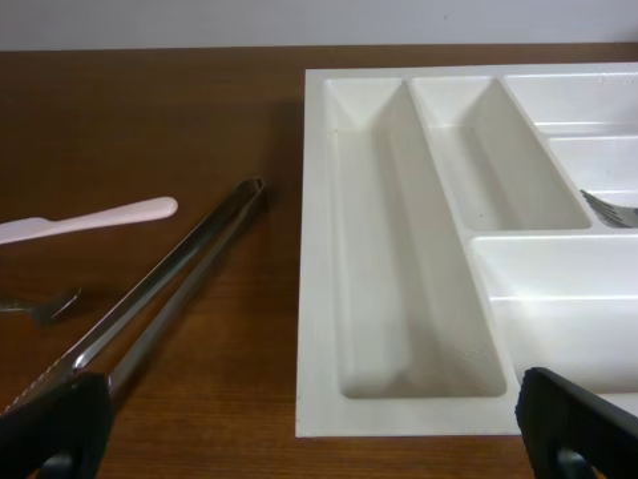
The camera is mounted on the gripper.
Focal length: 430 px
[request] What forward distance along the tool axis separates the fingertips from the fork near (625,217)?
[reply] 9.0 inches.
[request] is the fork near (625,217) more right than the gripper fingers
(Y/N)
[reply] Y.
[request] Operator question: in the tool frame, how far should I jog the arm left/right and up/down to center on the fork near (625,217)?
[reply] Right: 9.2 inches; down: 2.2 inches.
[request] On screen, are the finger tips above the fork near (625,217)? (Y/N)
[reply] N.
